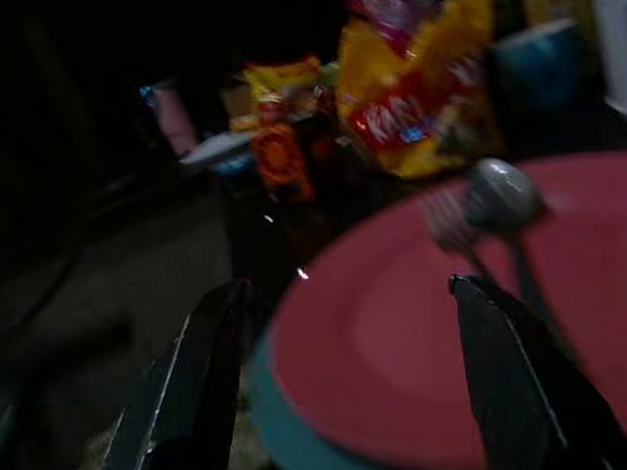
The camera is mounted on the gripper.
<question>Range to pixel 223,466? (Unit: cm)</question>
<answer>8.3 cm from the camera.</answer>
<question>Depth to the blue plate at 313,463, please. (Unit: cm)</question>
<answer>Somewhere near 18.5 cm.</answer>
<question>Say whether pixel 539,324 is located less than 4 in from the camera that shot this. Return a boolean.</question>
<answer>True</answer>
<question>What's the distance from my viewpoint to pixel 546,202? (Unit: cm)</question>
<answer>It's roughly 28.1 cm from the lens.</answer>
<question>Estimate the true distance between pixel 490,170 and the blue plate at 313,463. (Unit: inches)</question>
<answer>Best guess: 7.8 in.</answer>
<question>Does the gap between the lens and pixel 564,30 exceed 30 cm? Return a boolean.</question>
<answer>True</answer>
